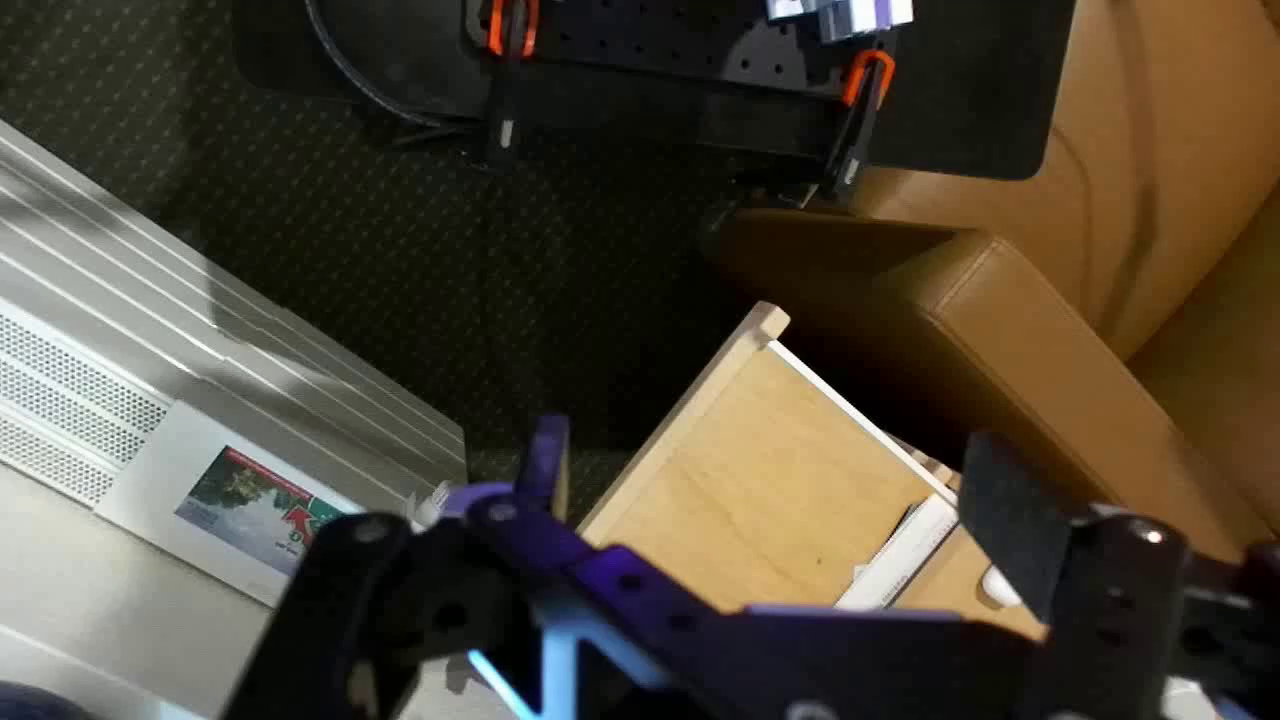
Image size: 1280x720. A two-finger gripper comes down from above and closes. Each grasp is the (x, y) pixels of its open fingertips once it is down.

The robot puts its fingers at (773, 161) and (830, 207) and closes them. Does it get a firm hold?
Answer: No

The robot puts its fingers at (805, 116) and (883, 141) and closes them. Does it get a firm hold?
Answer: Yes

